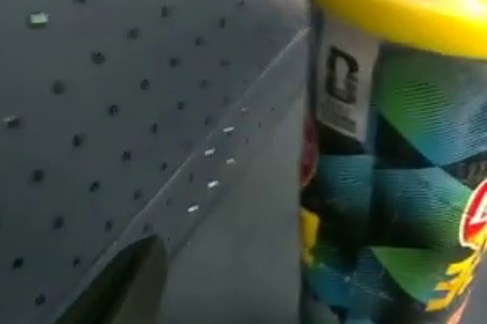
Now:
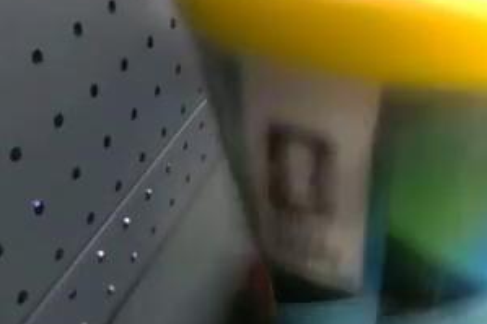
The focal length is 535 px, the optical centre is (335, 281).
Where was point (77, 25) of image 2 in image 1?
out of view
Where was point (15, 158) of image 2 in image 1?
[140, 89]
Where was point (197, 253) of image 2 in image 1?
[263, 185]
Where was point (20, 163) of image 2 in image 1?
[144, 93]
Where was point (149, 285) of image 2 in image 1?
[223, 207]
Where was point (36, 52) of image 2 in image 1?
[160, 9]
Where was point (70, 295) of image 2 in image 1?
[167, 203]
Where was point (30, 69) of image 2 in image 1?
[156, 21]
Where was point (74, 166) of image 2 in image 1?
[178, 101]
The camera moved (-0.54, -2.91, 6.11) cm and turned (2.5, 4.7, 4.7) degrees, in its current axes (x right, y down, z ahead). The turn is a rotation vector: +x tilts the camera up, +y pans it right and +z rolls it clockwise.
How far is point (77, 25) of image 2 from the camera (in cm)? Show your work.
Same point in image 1: out of view, so can't triangulate
Estimated depth ≈ 22.2 cm
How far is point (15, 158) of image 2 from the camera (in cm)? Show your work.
Same point in image 1: (140, 89)
Lens distortion: small
With the camera's turn undone = (140, 89) rotated by (-2.5, -4.7, -4.7) degrees = (77, 127)
Shift in x = 77 - 15 = 62 px
Pixels from centre = 77 - 335 = -258 px
Depth = (focal length · move right - pixels from centre · move ahead) / shift = (535 · (-0.54) - (-258) · 6.11) / 62 = (-288.9 - (-1576.38)) / 62 = 1287.48 / 62 = 20.8 cm
